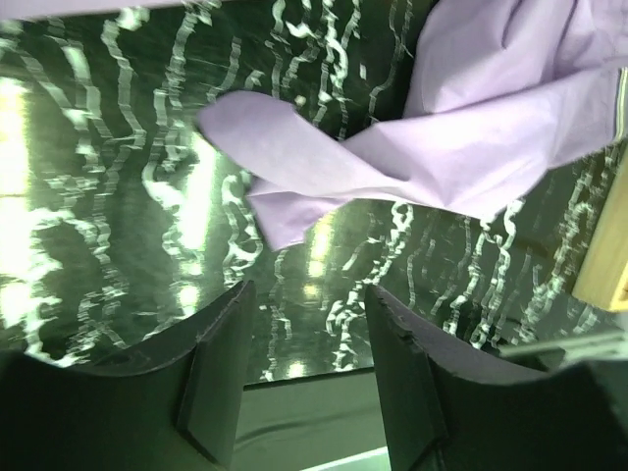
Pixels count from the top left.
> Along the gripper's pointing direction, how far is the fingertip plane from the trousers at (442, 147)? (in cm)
About 18.2 centimeters, forward only.
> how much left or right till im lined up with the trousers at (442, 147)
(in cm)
10.6 centimeters to the right to line up with the trousers at (442, 147).
